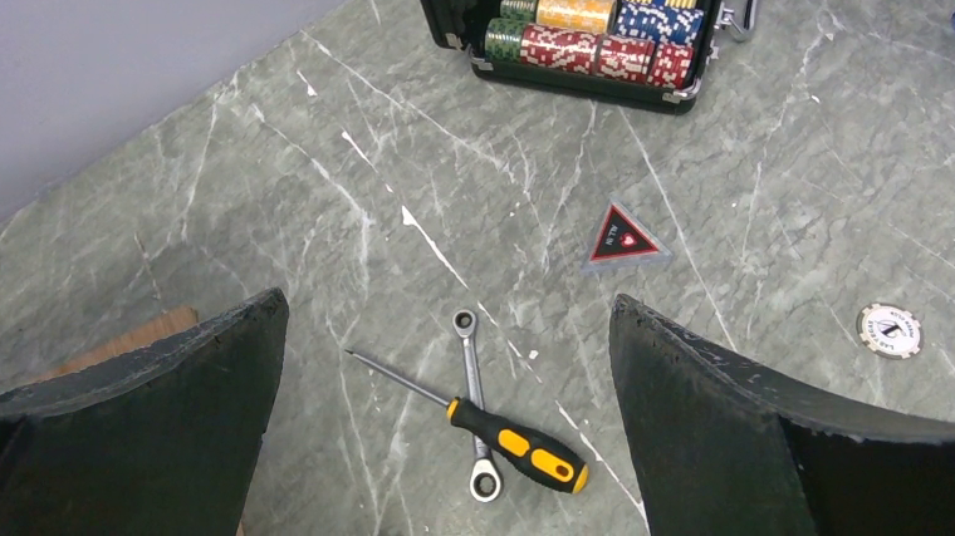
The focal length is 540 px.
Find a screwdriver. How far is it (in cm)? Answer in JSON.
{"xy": [547, 461], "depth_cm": 35.1}
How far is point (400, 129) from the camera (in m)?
0.53
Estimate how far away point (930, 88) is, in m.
0.45
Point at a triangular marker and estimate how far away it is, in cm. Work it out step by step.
Pixel: (625, 246)
Edge pixels: (618, 201), (627, 265)
Size in pixels = √((627 - 618)² + (265 - 201)²) = 65 px
Actual size ≈ 5.5 cm
Distance = focal length × actual size / size in pixels = 540 × 5.5 / 65 = 45.7 cm
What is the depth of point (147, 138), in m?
0.58
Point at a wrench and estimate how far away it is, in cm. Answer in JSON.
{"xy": [484, 472], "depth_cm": 37.6}
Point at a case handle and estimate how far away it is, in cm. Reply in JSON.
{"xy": [743, 28], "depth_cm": 50.0}
